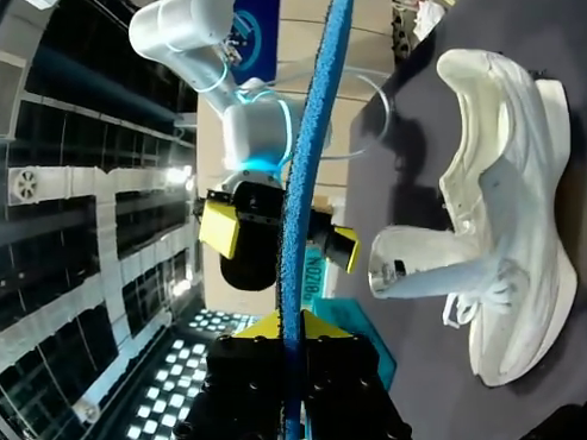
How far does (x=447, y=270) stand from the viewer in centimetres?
12.5

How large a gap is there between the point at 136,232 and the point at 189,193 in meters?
2.02

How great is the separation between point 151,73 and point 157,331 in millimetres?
7360

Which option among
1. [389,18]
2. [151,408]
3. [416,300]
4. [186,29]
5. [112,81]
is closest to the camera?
[186,29]

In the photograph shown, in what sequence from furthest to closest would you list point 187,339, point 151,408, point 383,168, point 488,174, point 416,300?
point 187,339 → point 151,408 → point 383,168 → point 416,300 → point 488,174

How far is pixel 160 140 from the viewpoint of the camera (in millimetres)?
6085

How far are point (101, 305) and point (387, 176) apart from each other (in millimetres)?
6223

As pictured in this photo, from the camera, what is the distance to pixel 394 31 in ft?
6.13

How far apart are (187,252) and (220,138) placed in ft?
19.49

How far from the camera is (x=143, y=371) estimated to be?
5.28m

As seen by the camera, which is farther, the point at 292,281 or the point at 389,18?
the point at 389,18

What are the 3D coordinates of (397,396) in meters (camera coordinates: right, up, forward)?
(0.198, -0.340, 0.365)

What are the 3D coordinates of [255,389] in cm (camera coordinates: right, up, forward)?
(-1.2, -5.2, 6.4)

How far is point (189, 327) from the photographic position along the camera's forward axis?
706.7 centimetres

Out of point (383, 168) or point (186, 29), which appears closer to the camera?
point (186, 29)

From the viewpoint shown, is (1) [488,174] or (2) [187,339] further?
(2) [187,339]

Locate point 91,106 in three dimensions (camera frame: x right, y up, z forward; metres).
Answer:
(-4.195, 2.328, 3.539)

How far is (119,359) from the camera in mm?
4546

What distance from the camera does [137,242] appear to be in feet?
18.48

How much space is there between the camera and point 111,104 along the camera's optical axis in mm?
4064

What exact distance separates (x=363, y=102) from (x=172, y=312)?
7.89 meters

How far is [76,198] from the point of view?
3.60 meters

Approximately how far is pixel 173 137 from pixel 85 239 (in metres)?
3.74
